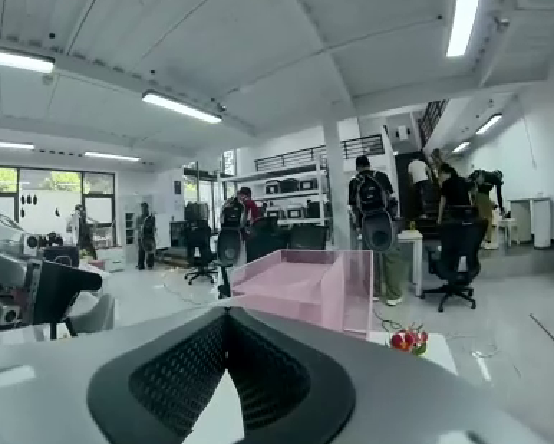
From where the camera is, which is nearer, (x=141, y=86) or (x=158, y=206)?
(x=141, y=86)

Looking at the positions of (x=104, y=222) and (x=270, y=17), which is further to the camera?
(x=104, y=222)

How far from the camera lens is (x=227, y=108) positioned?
10.330 ft

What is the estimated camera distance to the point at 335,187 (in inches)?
137.32

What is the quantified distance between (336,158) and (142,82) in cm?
301.6

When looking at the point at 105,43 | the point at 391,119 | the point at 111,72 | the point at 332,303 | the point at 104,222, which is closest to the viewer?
the point at 332,303

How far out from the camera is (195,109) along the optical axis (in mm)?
2342

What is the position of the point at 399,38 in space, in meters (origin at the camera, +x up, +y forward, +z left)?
(1.886, 1.788, -1.417)

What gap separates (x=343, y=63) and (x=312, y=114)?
1.277 meters

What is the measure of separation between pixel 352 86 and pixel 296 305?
3364 millimetres

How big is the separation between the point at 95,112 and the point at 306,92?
3.274m

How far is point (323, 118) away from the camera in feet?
11.380

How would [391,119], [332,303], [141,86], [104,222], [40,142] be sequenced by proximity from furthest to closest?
1. [391,119]
2. [104,222]
3. [40,142]
4. [141,86]
5. [332,303]

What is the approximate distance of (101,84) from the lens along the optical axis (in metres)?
1.543

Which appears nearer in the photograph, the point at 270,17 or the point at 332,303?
the point at 332,303

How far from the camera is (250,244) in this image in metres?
1.709

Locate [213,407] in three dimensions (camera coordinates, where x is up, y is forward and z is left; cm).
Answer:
(-43.7, 41.2, 12.6)

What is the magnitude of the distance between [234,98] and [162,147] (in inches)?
90.83

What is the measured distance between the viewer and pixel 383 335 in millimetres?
674

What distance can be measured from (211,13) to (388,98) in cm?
280.5

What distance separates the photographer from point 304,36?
1.759m

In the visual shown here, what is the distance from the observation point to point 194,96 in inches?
102.92

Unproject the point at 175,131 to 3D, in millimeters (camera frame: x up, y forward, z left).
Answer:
(1756, 3648, 1908)
